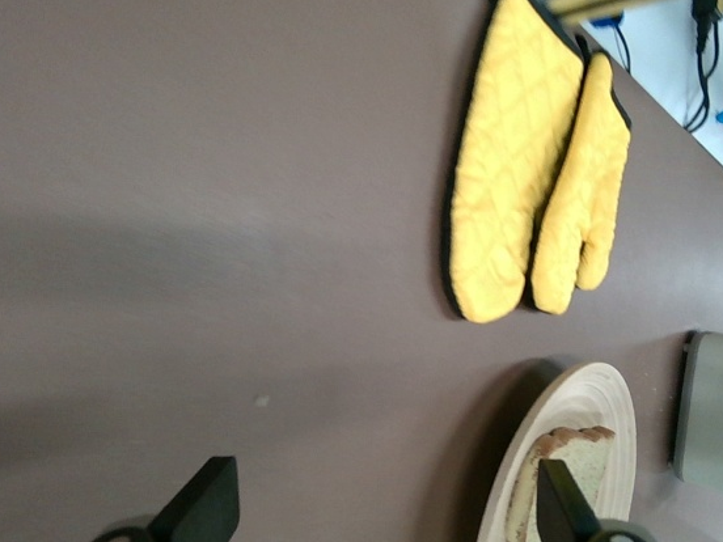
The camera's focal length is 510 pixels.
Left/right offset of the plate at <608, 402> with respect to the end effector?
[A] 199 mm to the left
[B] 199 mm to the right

[B]

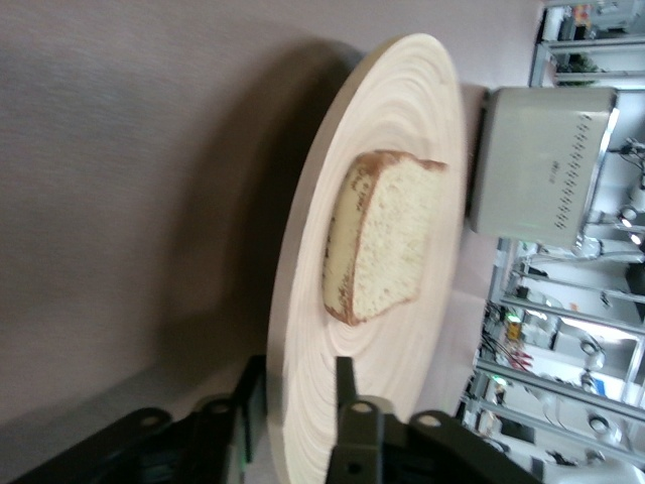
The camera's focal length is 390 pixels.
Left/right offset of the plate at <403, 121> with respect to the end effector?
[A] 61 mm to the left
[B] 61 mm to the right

[B]

